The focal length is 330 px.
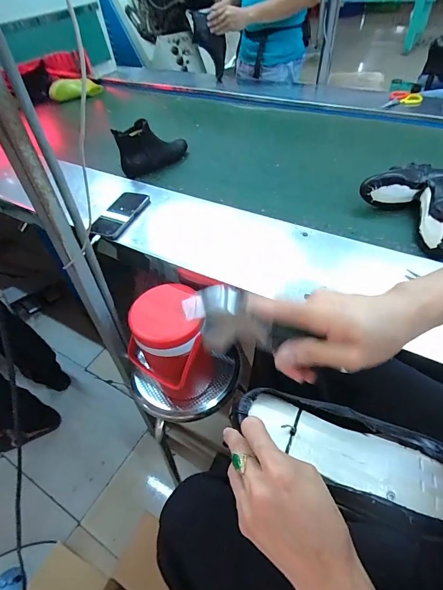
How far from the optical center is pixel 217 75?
1.63 m

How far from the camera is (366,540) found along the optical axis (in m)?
0.32

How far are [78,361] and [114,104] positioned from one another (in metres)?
1.23

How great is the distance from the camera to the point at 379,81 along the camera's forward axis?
6.211 feet

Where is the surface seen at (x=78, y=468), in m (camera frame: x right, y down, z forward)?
(-0.498, 0.607, 1.151)

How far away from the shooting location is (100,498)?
1.09m

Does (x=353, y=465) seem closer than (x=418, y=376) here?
Yes

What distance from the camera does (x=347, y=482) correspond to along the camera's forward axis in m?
0.28

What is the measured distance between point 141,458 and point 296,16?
183.1 cm

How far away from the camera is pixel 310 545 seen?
0.23 meters

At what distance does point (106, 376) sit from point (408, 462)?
1.29 metres

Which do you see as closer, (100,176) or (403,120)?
(100,176)

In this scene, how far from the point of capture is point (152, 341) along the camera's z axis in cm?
59.2

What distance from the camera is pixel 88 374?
4.570 feet

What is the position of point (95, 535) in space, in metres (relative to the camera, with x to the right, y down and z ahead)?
(-0.386, 0.735, 1.009)

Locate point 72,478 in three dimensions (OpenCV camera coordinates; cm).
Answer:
(-50.9, 62.8, 112.8)

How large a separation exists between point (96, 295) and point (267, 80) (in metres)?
1.41

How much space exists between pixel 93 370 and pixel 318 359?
1.34 meters

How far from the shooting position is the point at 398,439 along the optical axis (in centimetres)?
29.8

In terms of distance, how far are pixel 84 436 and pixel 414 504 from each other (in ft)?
4.00

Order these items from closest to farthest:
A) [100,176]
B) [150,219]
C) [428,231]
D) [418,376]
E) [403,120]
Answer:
[418,376] < [428,231] < [150,219] < [100,176] < [403,120]

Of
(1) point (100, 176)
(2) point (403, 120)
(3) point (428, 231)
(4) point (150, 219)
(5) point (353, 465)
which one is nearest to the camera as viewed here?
(5) point (353, 465)
